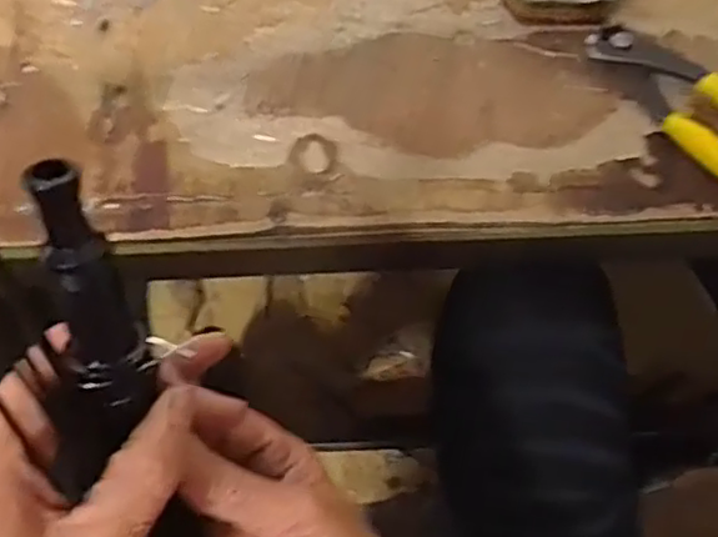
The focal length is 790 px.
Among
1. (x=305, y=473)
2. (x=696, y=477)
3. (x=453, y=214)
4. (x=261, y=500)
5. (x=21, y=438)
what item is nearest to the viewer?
(x=21, y=438)

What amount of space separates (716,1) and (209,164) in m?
0.283

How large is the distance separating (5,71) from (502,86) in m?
0.261

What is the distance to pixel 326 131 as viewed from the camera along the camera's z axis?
41.6cm

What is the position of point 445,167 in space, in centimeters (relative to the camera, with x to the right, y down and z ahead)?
(4.3, -5.0, 40.3)

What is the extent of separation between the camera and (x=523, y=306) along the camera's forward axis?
41.6 cm

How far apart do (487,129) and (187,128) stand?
15.3 cm

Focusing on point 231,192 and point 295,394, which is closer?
point 231,192

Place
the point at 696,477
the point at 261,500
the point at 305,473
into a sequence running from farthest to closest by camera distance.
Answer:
1. the point at 696,477
2. the point at 305,473
3. the point at 261,500

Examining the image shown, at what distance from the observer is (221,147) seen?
41.0 cm

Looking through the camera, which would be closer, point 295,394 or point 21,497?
point 21,497

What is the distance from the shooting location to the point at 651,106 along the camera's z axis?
16.27 inches

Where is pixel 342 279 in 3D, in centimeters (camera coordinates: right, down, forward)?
(-2.3, 1.6, 112.4)

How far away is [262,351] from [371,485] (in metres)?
0.236

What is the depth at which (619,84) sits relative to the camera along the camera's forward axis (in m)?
0.421

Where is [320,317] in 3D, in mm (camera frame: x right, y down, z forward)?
(-54, 70, 1110)

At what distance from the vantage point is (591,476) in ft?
1.301

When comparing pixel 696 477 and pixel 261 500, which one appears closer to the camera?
pixel 261 500

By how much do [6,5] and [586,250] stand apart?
34.1 cm

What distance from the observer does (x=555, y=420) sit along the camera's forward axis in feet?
1.335

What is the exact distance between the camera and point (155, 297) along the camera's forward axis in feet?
3.660

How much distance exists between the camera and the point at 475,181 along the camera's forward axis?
15.67 inches

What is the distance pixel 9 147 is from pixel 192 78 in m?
0.100
